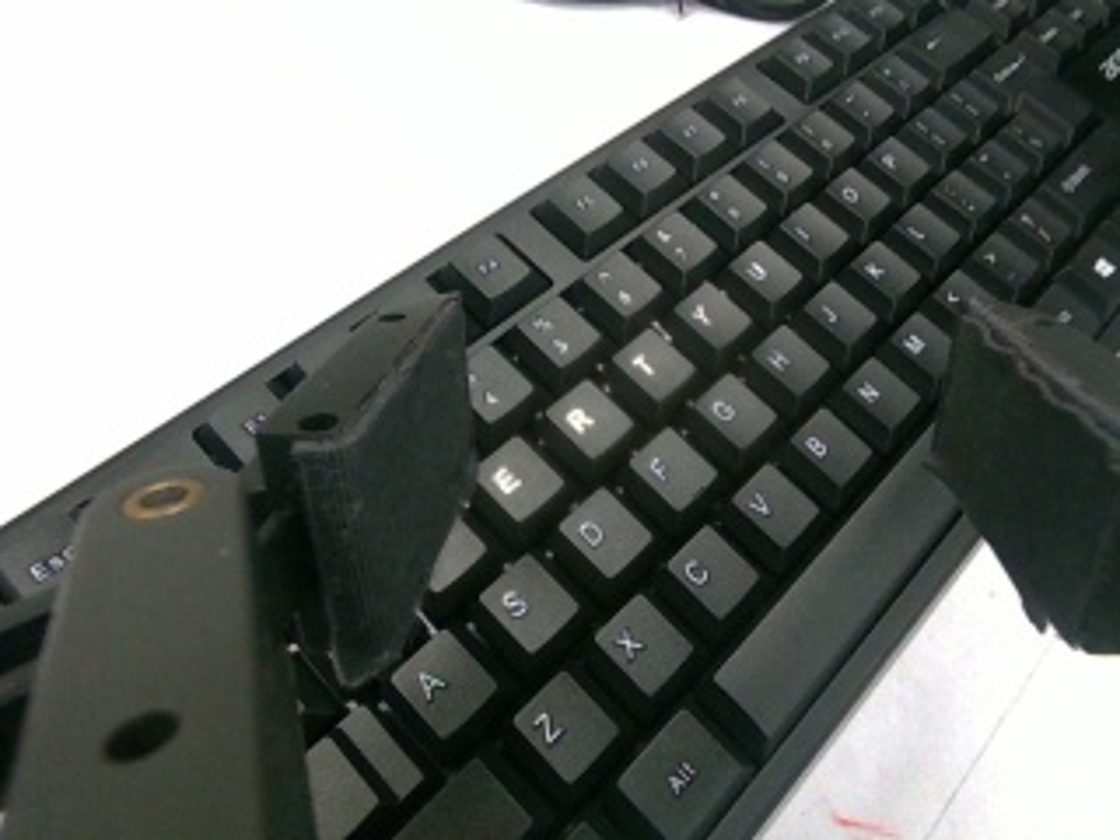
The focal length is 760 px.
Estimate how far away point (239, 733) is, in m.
0.050
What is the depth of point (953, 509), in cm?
15.8
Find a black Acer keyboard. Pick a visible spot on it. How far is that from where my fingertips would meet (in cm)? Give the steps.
Where the fingertips would meet: pixel (688, 387), depth ≈ 10.8 cm
Black Acer keyboard: pixel (946, 152), depth ≈ 20.3 cm
Forward = object depth - fingertip depth = 20.3 - 10.8 = 9.5 cm
Right of the fingertips ≈ 7.3 cm
Down from the fingertips ≈ -6.7 cm
Total distance = √(forward² + right² + down²) = √(9.5² + 7.3² + (-6.7)²) = 13.7 cm
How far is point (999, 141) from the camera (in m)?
0.213
